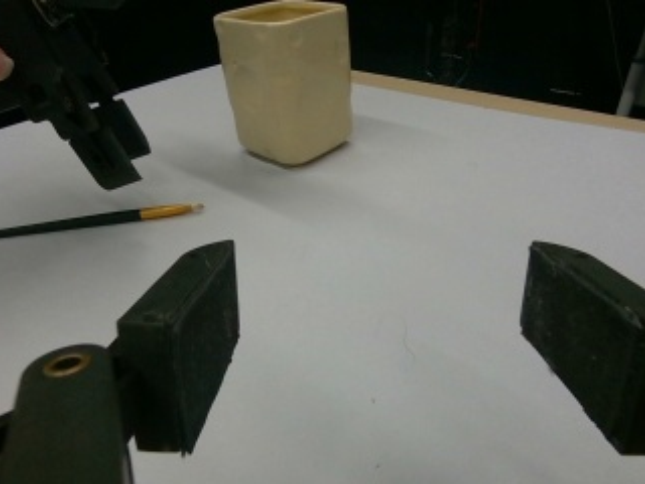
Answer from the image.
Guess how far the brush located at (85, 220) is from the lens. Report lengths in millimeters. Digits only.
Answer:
305
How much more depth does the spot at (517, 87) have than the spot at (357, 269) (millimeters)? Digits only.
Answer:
1508
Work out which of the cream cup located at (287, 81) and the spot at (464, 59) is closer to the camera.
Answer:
cream cup located at (287, 81)
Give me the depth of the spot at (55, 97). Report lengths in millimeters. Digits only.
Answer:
239
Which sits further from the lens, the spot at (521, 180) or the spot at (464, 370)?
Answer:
spot at (521, 180)
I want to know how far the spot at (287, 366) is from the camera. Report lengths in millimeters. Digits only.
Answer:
196
